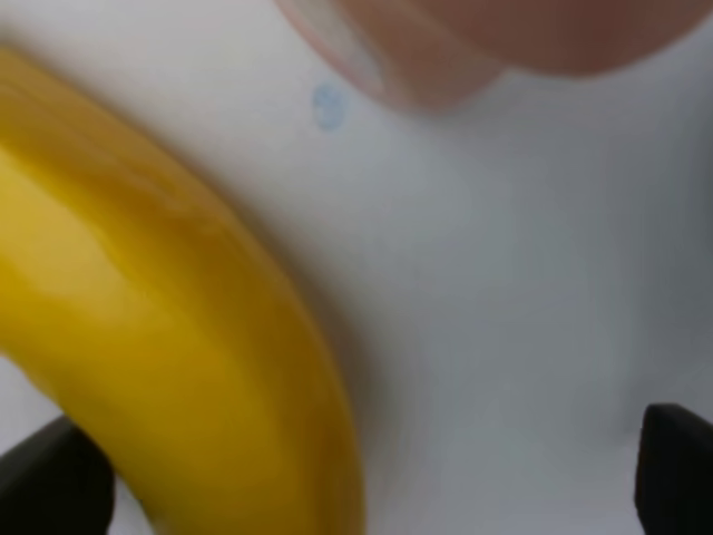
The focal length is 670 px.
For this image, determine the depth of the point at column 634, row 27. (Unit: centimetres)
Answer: 11.8 centimetres, roughly.
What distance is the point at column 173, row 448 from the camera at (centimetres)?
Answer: The point at column 173, row 448 sits about 9.5 centimetres away.
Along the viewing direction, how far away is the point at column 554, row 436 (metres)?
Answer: The depth is 0.133 metres.
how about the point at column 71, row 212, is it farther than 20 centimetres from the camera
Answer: No
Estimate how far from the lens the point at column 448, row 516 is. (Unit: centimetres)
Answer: 13.5 centimetres or so.
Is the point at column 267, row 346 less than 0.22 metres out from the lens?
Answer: Yes
